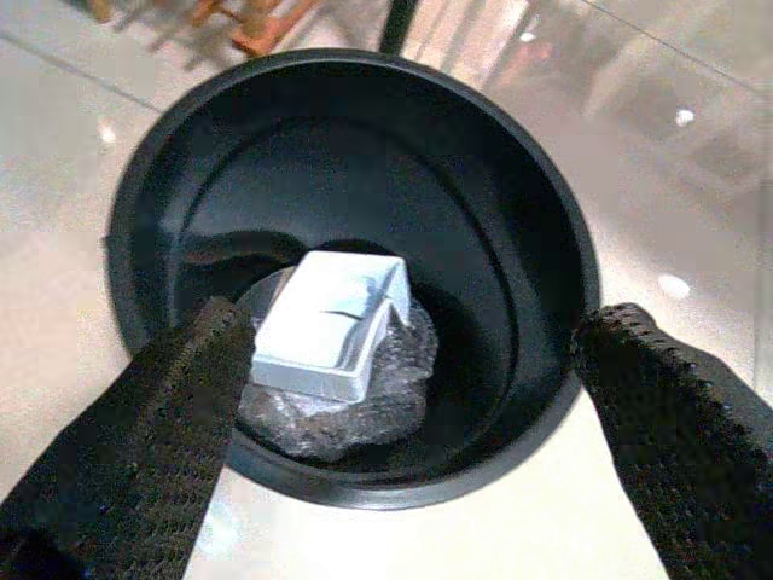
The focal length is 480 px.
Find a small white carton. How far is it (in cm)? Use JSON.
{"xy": [324, 322], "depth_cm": 40.3}
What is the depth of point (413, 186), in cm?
34.2
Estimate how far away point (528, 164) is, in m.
0.278
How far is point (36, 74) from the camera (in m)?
0.493
